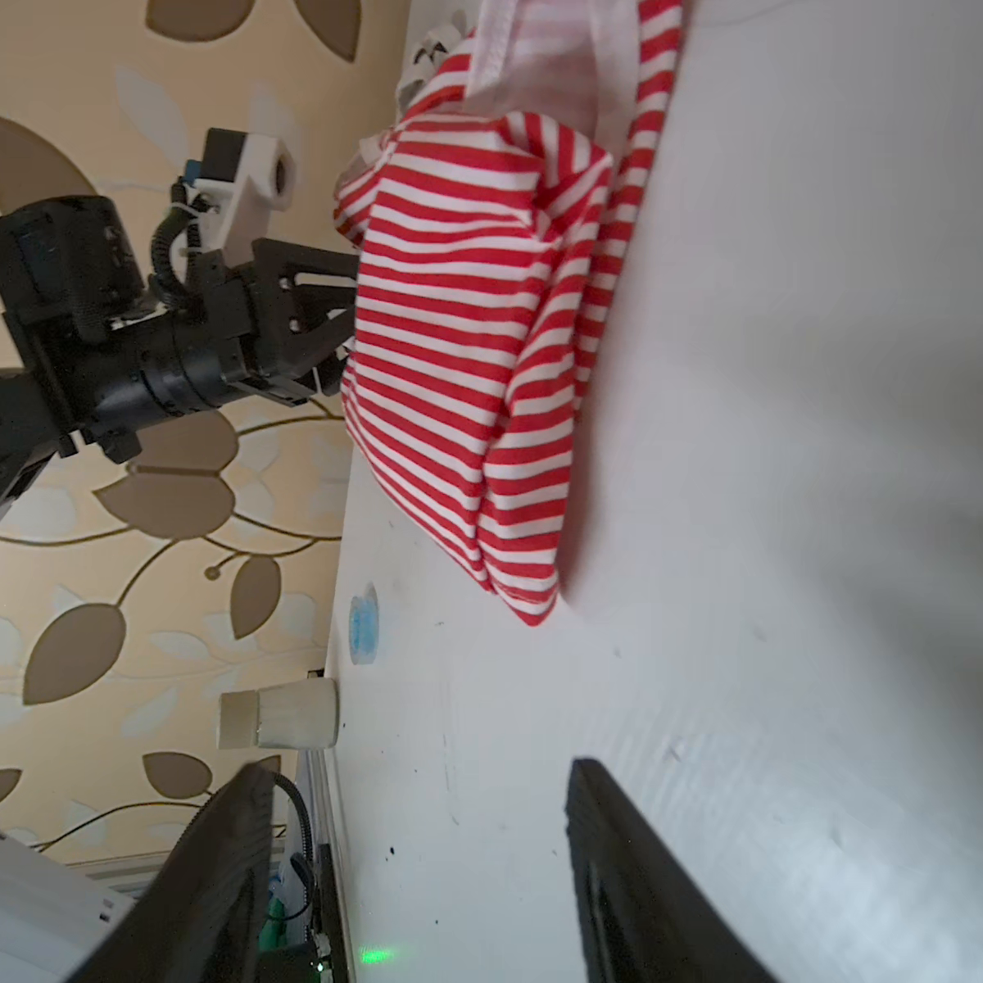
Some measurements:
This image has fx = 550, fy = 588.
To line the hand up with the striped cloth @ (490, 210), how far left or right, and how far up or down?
That's 0.026m to the right and 0.080m up.

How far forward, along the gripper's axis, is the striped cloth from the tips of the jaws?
Still 0.132m.

